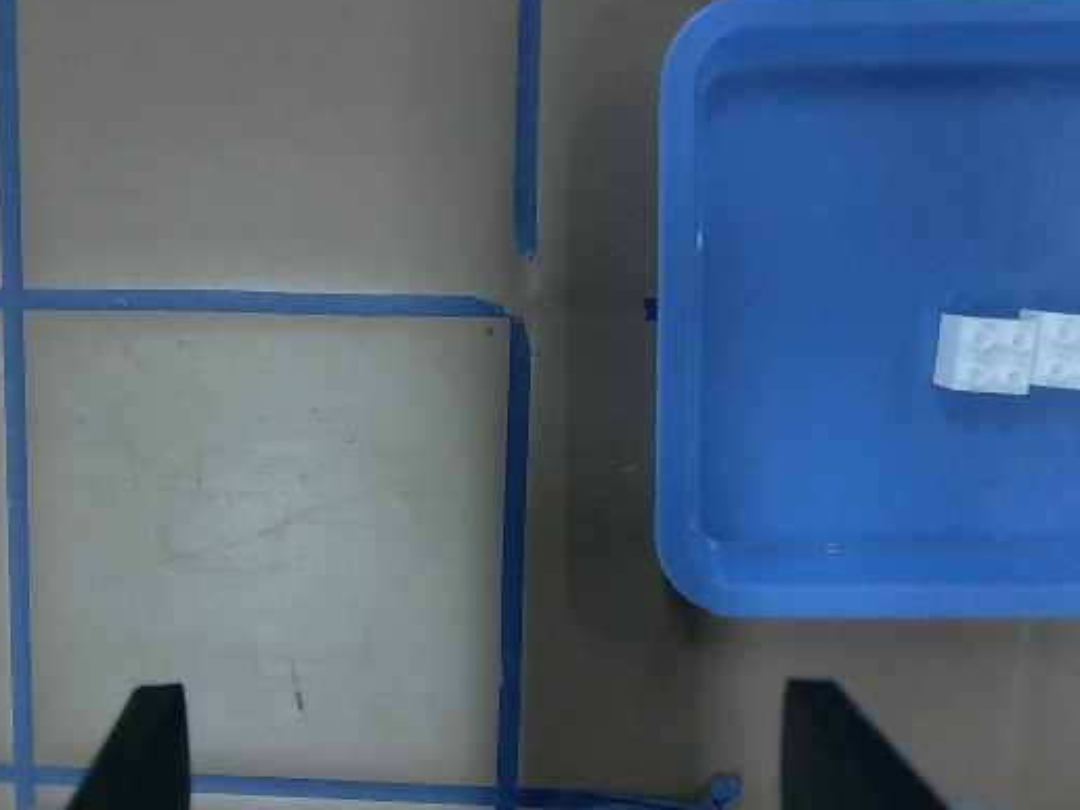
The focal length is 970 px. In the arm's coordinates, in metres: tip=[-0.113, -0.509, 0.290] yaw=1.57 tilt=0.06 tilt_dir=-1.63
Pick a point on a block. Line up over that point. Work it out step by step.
Block: at (984, 355)
Where the gripper would land: (478, 401)
Gap right in the image ≈ 0.218 m
Gap up in the image ≈ 0.023 m
Image right, in the arm's axes = (cos(yaw), sin(yaw)) = (cos(1.57), sin(1.57)) = (0.001, 1.000)
Image up, in the arm's axes = (-sin(yaw), cos(yaw)) = (-1.000, 0.001)
Move = gap right × image right + gap up × image up = 0.218 × (0.001, 1.000) + 0.023 × (-1.000, 0.001) = (-0.023, 0.218) m
Goal = tip + move = (-0.113, -0.509) + (-0.023, 0.218) = (-0.136, -0.291) m
Distance to move = √((-0.023)² + 0.218²) = 0.219 m
Lined up to begin with (within 0.02 m)? 0.219 ≥ 0.02, so no
